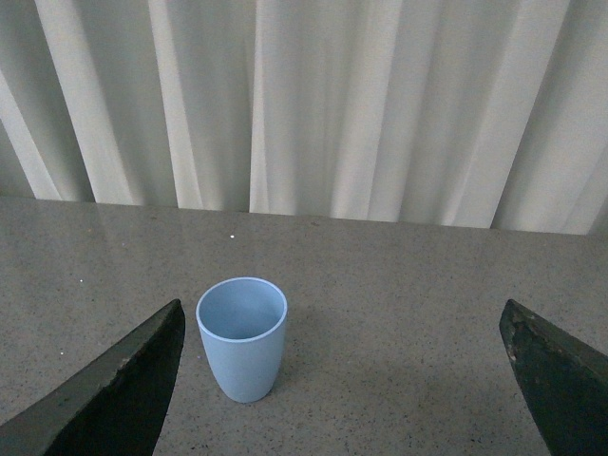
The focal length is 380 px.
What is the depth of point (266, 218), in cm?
66.9
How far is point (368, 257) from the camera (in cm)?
57.5
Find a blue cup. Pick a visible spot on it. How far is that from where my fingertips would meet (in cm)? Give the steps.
Where the fingertips would meet: pixel (336, 313), depth ≈ 10.2 cm
Blue cup: pixel (241, 313), depth ≈ 38.4 cm
Ahead = object depth - fingertip depth = 38.4 - 10.2 = 28.2 cm
Right of the fingertips ≈ -7.1 cm
Down from the fingertips ≈ 5.9 cm
Distance = √(ahead² + right² + down²) = √(28.2² + (-7.1)² + 5.9²) = 29.7 cm
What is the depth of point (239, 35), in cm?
55.5
